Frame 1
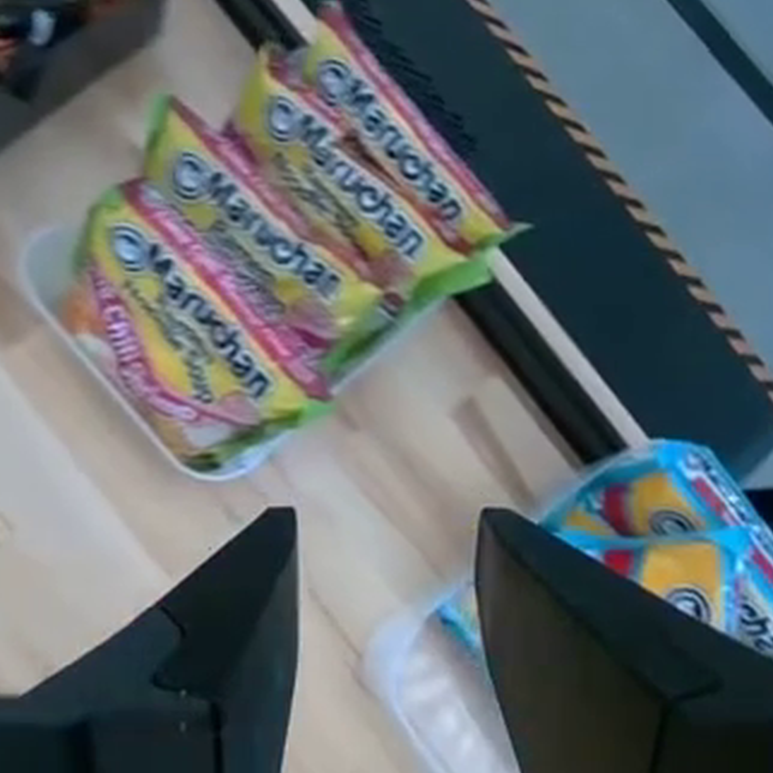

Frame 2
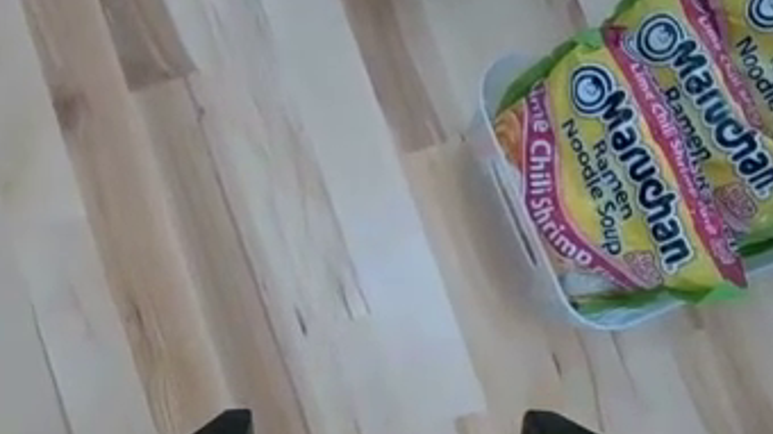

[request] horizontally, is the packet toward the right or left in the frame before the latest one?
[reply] left
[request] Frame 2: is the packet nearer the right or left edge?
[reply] right
